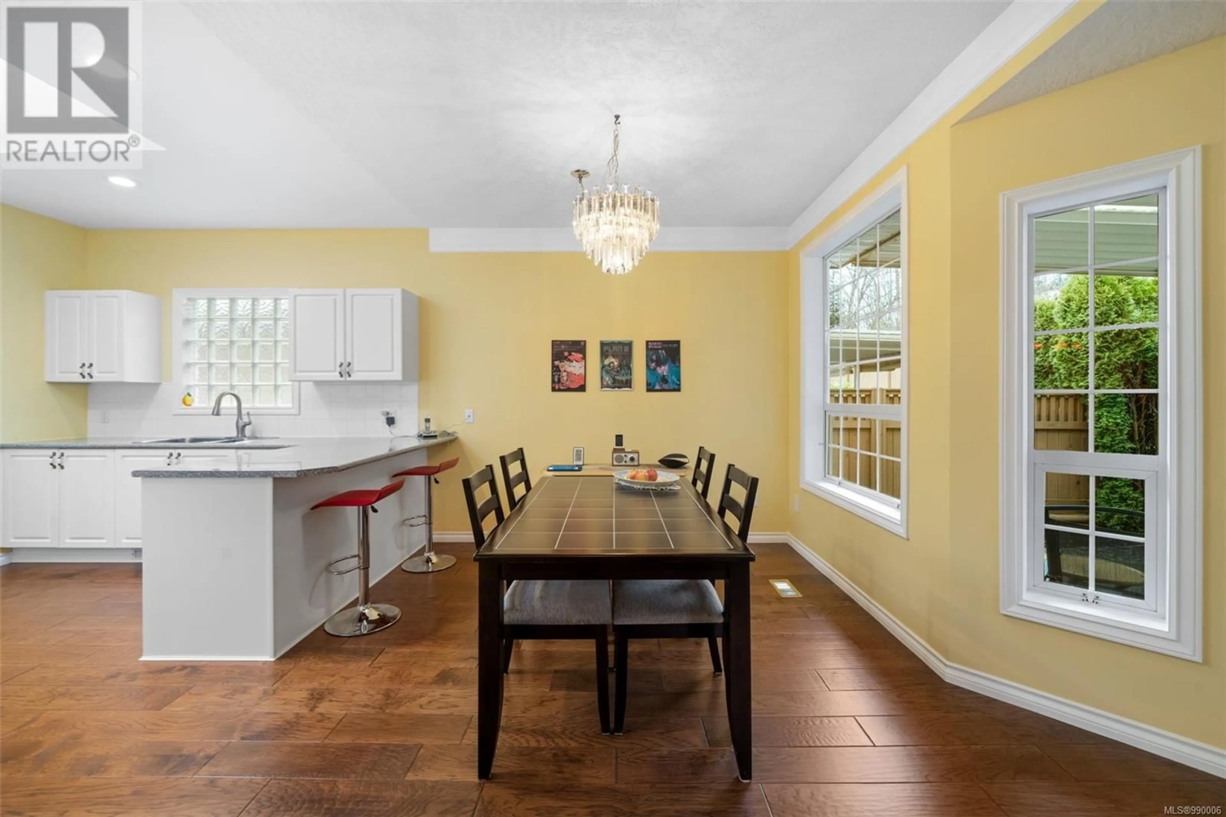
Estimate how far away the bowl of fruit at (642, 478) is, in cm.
263.5
